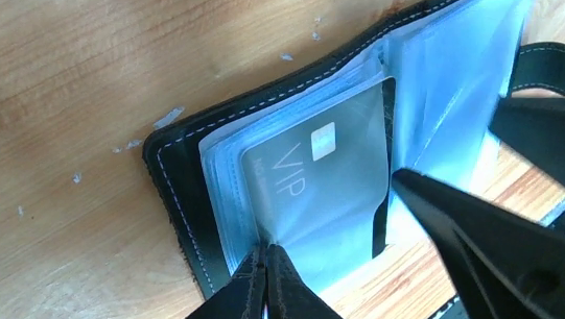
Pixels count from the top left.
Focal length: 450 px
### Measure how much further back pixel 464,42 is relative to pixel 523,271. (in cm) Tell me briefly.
Just about 6.0 cm.

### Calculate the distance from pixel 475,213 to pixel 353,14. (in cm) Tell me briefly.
Estimated: 6.8 cm.

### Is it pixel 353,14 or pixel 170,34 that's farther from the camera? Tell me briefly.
Pixel 353,14 is further.

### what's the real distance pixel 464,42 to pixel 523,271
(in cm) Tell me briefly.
About 9.0 cm.

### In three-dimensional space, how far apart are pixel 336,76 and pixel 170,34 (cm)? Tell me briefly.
About 5.1 cm apart.

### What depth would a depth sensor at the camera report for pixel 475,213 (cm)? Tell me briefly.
Looks like 12.9 cm.

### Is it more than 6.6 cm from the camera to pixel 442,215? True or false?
True.

